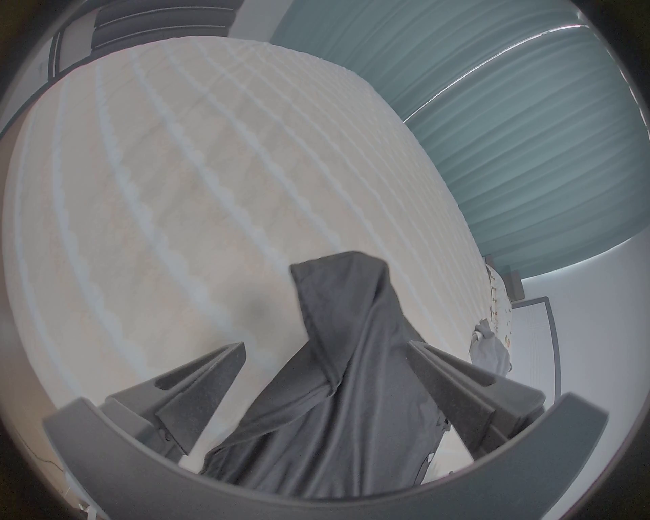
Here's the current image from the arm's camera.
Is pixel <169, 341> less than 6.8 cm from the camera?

no

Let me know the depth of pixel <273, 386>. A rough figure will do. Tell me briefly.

The range from the camera to pixel <273, 386> is 13 cm.

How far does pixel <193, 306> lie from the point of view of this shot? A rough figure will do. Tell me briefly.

Pixel <193, 306> is at a depth of 12 cm.

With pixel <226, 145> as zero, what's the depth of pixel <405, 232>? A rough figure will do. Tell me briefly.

Pixel <405, 232> sits deeper in the scene than pixel <226, 145>, by 17 cm.

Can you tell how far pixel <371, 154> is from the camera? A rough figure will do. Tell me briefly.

Along the camera's viewing axis, pixel <371, 154> is 36 cm out.

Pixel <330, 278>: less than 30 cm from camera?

yes

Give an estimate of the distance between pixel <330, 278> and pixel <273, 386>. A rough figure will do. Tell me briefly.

distance from pixel <330, 278> to pixel <273, 386> is roughly 12 cm

